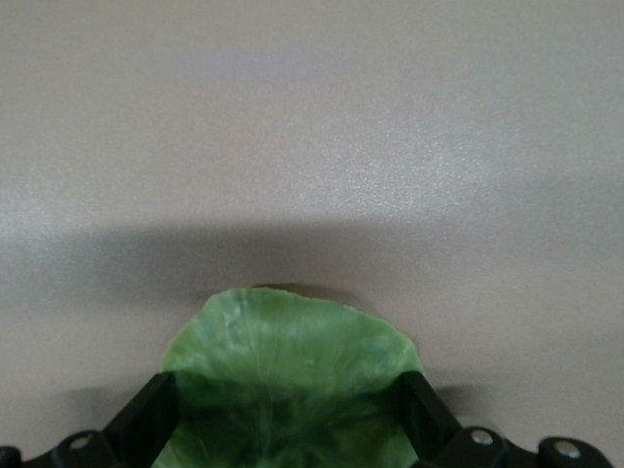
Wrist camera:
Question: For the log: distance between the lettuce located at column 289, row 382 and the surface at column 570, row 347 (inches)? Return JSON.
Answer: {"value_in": 4.0}

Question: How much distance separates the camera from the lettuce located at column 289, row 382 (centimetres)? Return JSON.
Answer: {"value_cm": 12.8}

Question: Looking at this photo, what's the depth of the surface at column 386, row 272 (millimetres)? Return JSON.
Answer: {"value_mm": 138}

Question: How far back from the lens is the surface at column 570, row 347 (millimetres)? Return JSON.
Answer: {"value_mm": 137}

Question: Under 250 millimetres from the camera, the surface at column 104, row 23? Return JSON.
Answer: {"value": true}

